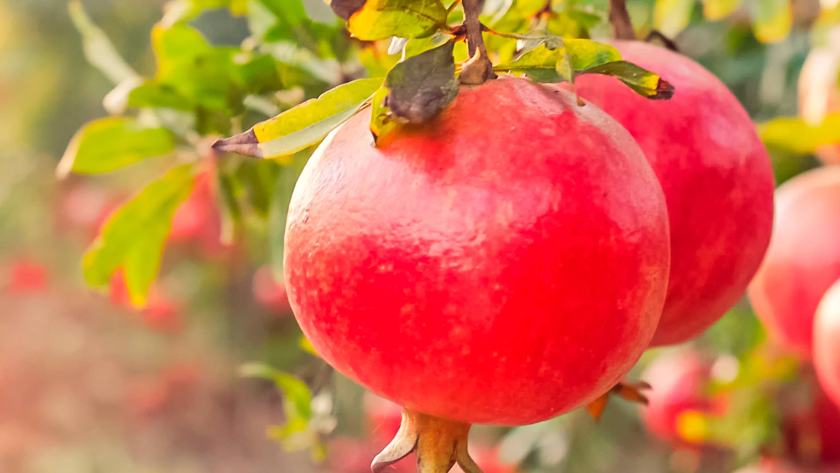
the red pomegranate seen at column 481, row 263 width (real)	9 centimetres
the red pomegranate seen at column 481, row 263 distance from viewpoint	34 centimetres
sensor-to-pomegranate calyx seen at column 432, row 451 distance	38 centimetres
